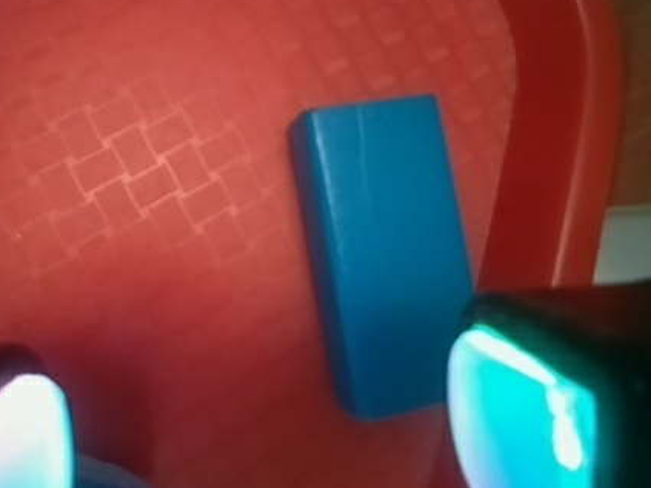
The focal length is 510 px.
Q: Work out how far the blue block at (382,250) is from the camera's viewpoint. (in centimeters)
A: Estimated at 9.8 centimeters.
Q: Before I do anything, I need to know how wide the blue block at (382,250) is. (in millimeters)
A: 31 millimeters
